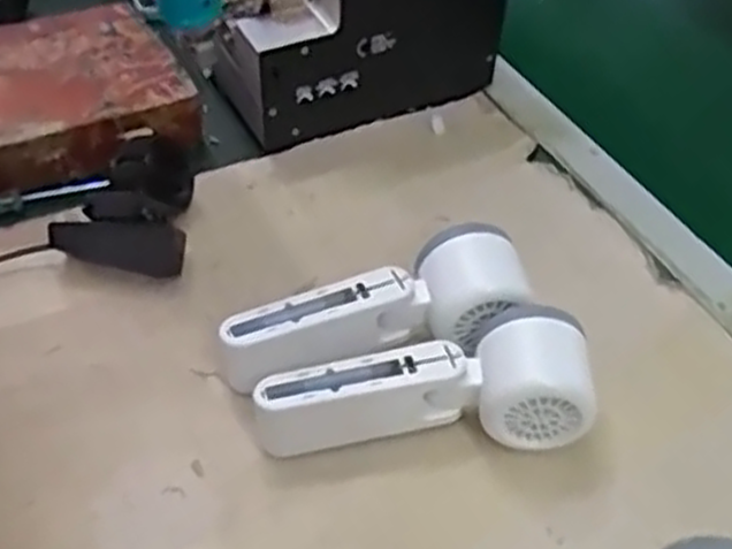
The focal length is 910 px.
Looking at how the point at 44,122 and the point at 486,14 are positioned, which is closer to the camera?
the point at 44,122

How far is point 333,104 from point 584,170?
0.17 m

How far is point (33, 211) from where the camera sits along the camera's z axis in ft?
1.85

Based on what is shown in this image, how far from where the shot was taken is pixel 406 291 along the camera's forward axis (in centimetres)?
48.2

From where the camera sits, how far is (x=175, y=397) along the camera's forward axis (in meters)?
0.48

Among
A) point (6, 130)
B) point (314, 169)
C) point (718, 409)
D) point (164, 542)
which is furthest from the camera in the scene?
point (314, 169)

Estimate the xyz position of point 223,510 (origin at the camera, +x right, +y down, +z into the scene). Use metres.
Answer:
(-0.067, 0.112, 0.431)

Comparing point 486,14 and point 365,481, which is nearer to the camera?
point 365,481

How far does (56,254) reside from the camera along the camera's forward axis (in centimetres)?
53.6

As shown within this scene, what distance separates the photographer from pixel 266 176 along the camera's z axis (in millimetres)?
603

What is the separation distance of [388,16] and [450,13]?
47mm

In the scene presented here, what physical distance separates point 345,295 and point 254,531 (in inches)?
5.07

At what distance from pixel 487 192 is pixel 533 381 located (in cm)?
19.4

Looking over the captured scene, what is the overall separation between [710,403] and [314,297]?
0.719ft

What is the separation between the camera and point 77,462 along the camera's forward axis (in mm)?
452

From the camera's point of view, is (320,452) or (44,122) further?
(44,122)

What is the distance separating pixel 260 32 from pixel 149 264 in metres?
0.16

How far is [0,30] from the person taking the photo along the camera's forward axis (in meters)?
0.62

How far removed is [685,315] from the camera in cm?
52.0

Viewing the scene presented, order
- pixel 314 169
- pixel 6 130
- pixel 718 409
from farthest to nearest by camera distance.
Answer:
pixel 314 169
pixel 6 130
pixel 718 409

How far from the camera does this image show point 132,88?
0.60 metres

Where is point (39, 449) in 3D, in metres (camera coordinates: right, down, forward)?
(-0.161, 0.087, 0.456)

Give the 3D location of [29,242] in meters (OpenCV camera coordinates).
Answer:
(-0.196, -0.018, 0.542)
